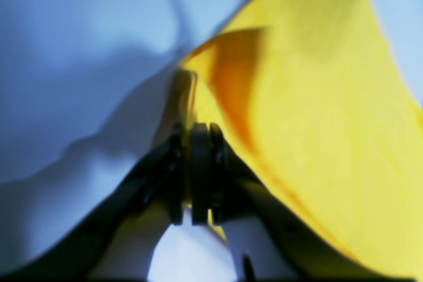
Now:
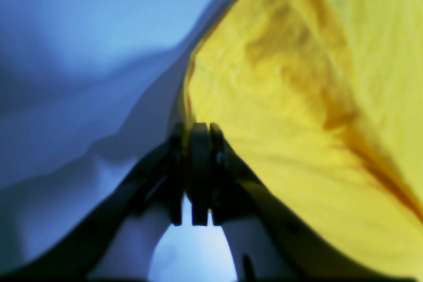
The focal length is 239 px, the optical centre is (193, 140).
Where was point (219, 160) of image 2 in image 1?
on the gripper
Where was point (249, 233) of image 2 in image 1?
on the gripper
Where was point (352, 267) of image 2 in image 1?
on the gripper
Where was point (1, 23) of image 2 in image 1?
out of view
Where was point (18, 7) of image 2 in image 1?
out of view
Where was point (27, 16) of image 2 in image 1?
out of view
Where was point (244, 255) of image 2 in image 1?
on the gripper
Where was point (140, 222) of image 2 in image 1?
on the gripper
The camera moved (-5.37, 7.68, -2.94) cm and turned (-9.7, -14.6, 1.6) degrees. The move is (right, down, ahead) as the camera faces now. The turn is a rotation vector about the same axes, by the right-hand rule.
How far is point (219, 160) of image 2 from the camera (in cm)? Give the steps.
Match in image 1: it moves with the camera, so can't triangulate
Depth ≈ 9.2 cm
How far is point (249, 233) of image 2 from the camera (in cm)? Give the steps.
Match in image 1: it moves with the camera, so can't triangulate
Depth ≈ 7.1 cm
